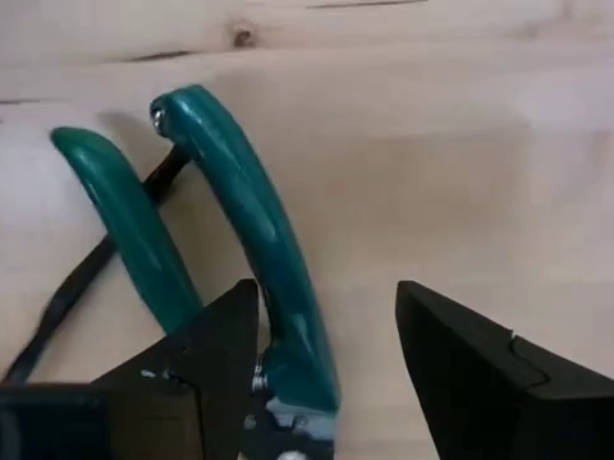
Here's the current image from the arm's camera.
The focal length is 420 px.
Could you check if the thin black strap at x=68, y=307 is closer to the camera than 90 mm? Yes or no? No.
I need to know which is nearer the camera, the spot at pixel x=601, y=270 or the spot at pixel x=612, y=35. The spot at pixel x=612, y=35.
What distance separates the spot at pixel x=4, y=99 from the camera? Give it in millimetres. 110 mm.
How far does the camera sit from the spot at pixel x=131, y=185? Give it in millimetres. 107 mm.
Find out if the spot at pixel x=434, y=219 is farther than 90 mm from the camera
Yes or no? Yes.
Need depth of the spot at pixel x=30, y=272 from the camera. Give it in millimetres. 128 mm.
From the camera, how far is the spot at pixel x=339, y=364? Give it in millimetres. 137 mm.
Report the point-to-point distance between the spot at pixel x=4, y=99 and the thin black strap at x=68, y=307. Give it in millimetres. 65 mm.
